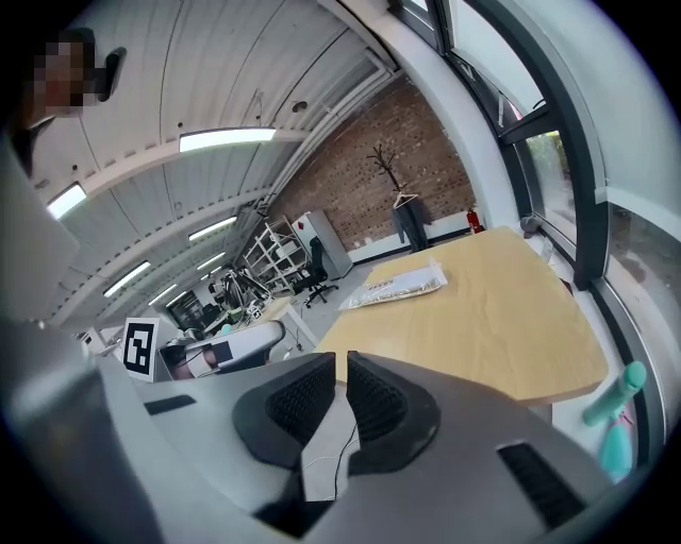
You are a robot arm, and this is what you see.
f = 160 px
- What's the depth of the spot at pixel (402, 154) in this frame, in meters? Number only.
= 2.02
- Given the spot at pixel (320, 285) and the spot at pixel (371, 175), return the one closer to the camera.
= spot at pixel (371, 175)
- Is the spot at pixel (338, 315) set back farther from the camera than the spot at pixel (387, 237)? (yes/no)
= no
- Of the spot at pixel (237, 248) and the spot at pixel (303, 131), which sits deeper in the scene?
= spot at pixel (237, 248)
